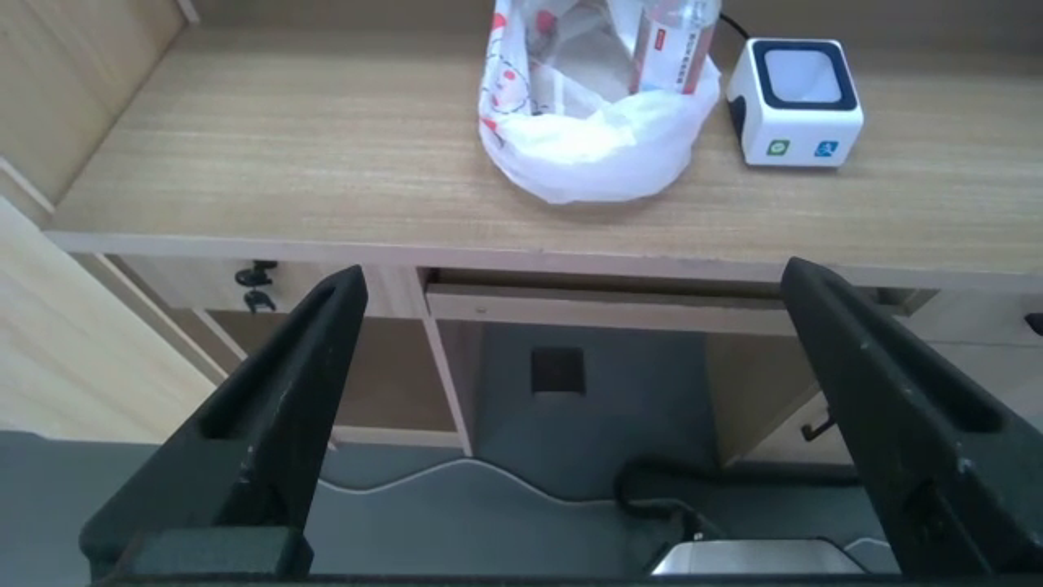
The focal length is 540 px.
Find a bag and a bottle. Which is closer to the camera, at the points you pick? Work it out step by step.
Bag: pixel (589, 144), depth ≈ 43.0 cm
Bottle: pixel (664, 25), depth ≈ 38.9 cm
Comparison: 38.9 < 43.0
Answer: bottle
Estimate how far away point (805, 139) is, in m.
0.489
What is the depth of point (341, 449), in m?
1.100
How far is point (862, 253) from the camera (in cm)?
46.2
